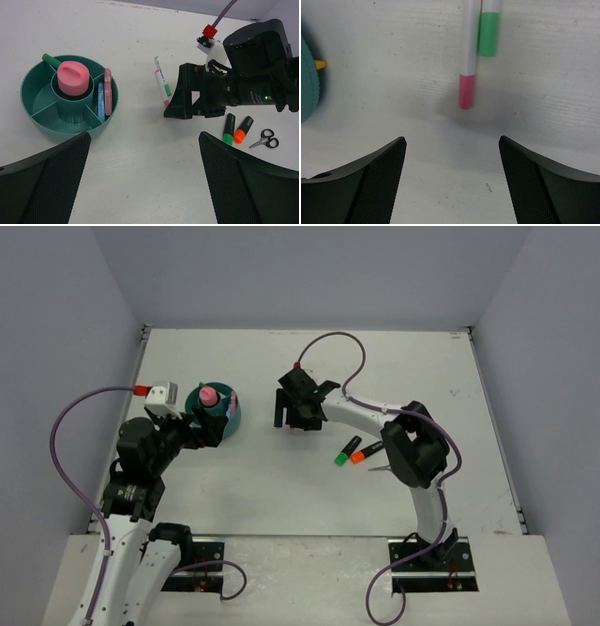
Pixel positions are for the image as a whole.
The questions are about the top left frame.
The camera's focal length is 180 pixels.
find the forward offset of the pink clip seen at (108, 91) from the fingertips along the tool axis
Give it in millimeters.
163

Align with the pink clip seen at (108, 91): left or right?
left

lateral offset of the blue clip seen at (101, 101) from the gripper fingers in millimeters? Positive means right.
-82

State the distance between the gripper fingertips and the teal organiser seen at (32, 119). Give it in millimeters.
197

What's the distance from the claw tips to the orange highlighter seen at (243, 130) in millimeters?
437

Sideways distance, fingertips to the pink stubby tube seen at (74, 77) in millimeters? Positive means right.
-95

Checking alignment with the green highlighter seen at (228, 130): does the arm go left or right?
right

